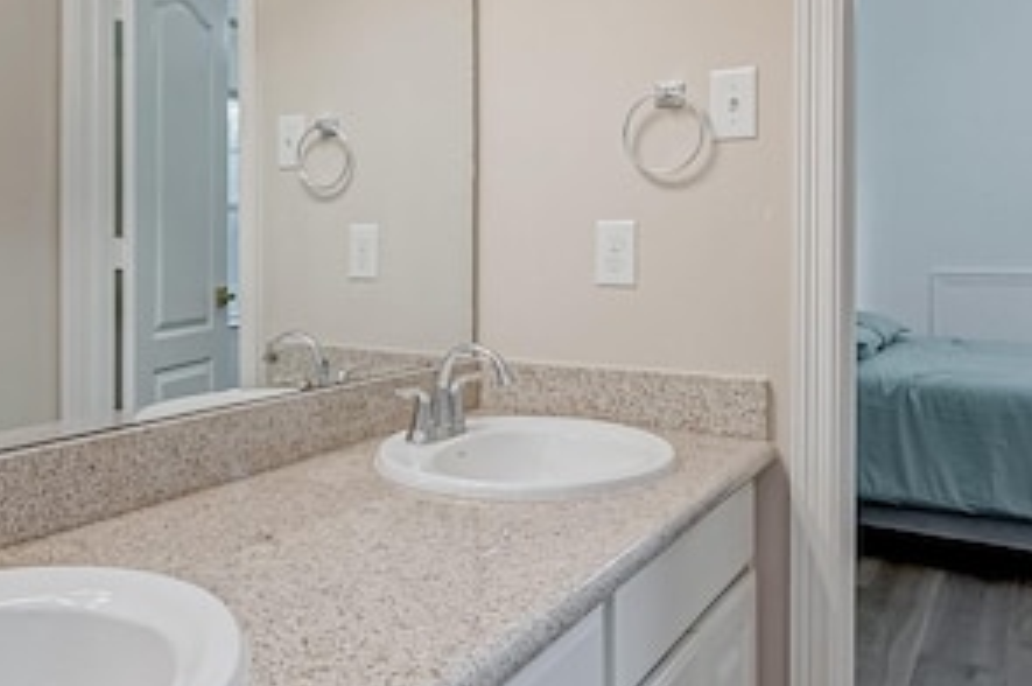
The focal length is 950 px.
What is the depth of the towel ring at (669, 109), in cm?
168.1
